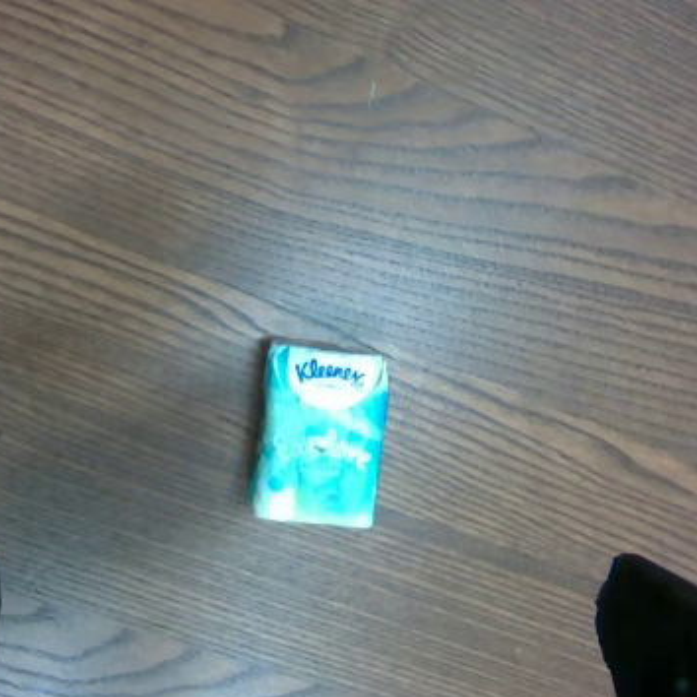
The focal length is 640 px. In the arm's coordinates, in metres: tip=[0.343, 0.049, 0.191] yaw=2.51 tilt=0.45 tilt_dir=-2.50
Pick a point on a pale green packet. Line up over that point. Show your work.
Pale green packet: at (317, 471)
Spot straight below the gripper: (228, 418)
Offset right in the image ≈ 0.036 m
Offset up in the image ≈ -0.019 m
Image right, in the arm's axes = (cos(yaw), sin(yaw)) = (cos(2.51), sin(2.51)) = (-0.807, 0.590)
Image up, in the arm's axes = (-sin(yaw), cos(yaw)) = (-0.590, -0.807)
Move = offset right · image right + offset up · image up = 0.036 · (-0.807, 0.590) + (-0.019) · (-0.590, -0.807) = (-0.018, 0.037) m
Target = tip + move = (0.343, 0.049) + (-0.018, 0.037) = (0.325, 0.086) m
Length of the move = √((-0.018)² + 0.037²) = 0.041 m
Lined up before moving (within 0.02 m)? 0.041 ≥ 0.02, so no
